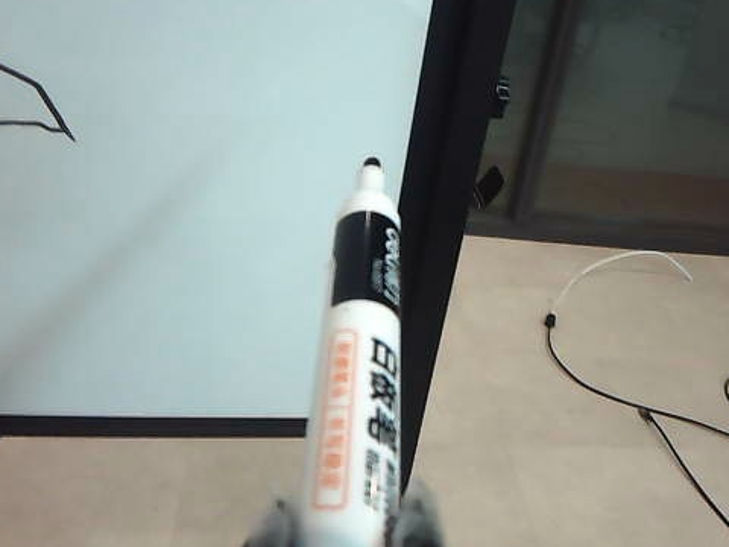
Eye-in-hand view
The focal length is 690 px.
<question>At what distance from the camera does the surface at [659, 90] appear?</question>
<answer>6.9 feet</answer>
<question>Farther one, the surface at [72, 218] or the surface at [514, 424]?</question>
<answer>the surface at [514, 424]</answer>
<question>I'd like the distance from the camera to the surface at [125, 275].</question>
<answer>1.3 feet</answer>
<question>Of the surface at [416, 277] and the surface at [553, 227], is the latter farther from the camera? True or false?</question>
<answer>true</answer>
